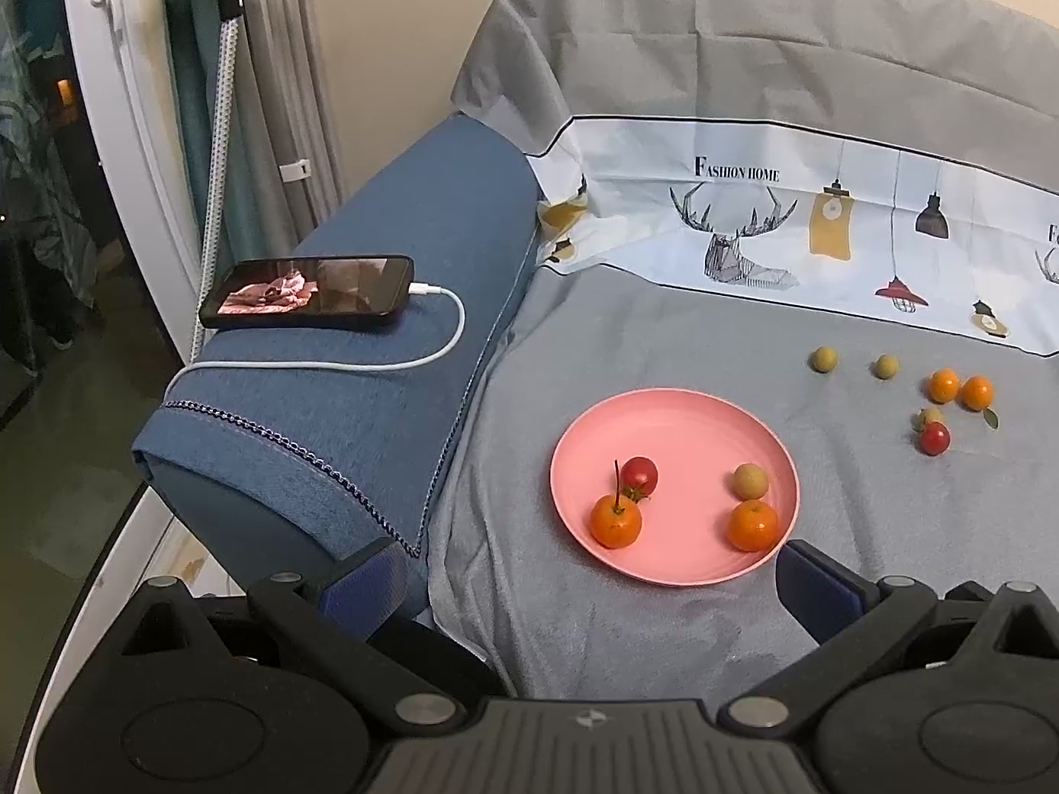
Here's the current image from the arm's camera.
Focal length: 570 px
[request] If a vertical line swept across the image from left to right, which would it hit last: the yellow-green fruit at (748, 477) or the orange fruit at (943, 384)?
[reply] the orange fruit
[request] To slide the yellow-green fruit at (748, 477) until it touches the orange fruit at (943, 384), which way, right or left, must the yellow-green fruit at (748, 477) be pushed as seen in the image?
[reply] right
